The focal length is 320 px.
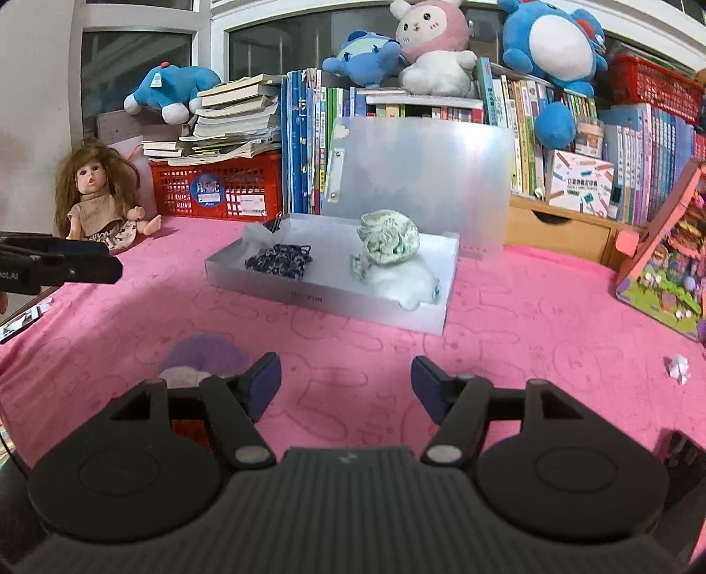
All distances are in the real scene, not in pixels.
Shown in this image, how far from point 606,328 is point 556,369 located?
139 millimetres

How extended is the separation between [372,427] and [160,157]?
0.745m

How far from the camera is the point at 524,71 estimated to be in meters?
0.442

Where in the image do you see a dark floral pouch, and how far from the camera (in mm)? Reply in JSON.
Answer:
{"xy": [280, 260], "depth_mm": 408}

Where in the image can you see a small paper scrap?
(677,367)

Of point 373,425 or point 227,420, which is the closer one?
point 227,420

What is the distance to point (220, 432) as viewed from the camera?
0.062 m

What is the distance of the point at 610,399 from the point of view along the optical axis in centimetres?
22.4

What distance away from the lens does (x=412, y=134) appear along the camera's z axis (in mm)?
511

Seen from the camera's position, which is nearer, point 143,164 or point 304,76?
point 304,76

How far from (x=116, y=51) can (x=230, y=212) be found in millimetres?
547

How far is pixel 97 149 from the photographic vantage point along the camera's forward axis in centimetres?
46.3

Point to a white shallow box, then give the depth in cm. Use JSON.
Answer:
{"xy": [327, 302], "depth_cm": 35.1}

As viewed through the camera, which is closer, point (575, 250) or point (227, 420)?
point (227, 420)

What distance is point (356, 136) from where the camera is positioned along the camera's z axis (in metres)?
0.547

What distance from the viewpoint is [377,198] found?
0.553 metres

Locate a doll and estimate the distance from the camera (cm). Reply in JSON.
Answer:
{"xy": [95, 198], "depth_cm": 48.8}

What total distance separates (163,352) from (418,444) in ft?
0.834

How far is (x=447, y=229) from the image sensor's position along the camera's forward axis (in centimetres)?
51.9

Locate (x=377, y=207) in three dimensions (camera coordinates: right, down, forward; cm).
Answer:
(5.0, -12.6, 55.6)

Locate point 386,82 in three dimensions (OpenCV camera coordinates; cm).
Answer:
(7.6, -39.8, 57.2)
